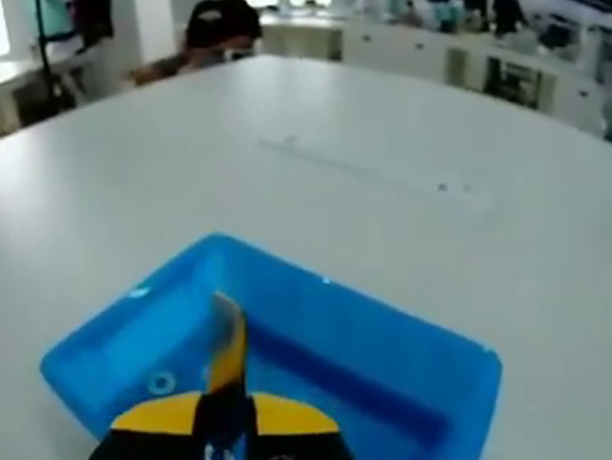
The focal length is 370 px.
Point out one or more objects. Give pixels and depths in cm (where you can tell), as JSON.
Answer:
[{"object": "blue container", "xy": [376, 369], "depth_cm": 17.8}, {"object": "tweezers", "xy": [223, 362]}]

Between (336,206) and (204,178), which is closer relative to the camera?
(336,206)

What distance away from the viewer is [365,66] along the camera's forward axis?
2.389 m

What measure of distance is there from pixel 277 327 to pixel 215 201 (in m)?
0.171

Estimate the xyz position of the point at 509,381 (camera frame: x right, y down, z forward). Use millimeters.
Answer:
(131, 92, 189)

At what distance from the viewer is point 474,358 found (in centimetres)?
14.6

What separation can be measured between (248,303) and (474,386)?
0.431 ft

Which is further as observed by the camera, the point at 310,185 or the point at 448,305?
the point at 310,185

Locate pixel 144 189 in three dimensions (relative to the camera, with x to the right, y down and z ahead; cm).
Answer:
(-16.6, -4.2, 34.8)

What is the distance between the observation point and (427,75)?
2181 millimetres

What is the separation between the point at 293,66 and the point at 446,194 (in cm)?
67.6

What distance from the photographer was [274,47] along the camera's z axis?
10.202ft

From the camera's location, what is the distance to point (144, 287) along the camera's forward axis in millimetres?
169

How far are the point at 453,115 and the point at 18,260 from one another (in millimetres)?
679

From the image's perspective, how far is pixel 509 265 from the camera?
0.278 m

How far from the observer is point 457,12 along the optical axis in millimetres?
4105

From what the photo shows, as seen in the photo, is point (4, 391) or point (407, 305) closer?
point (4, 391)

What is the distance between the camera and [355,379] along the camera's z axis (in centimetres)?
18.5
